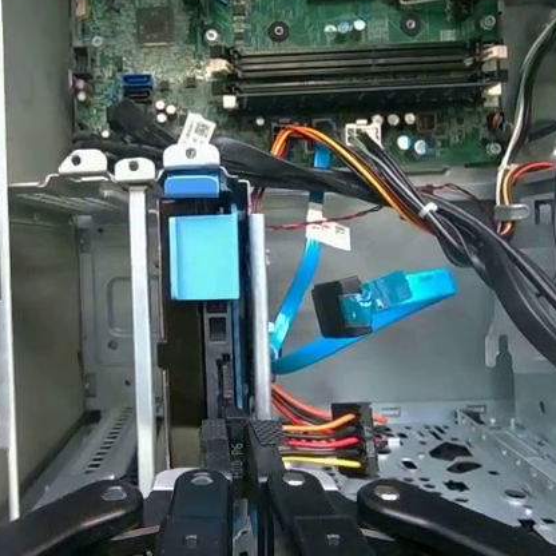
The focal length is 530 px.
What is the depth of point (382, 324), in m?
0.20
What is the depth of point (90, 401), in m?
0.32
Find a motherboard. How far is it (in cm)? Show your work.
Position in the image: (253, 22)
Endpoints: (75, 40), (497, 40)
Span in pixels = 497 − 75 = 422 px
Physical span ≈ 23.9 cm
Depth = focal length × physical span / span in pixels = 530 × 23.9 / 422 = 30.0 cm
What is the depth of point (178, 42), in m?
0.31
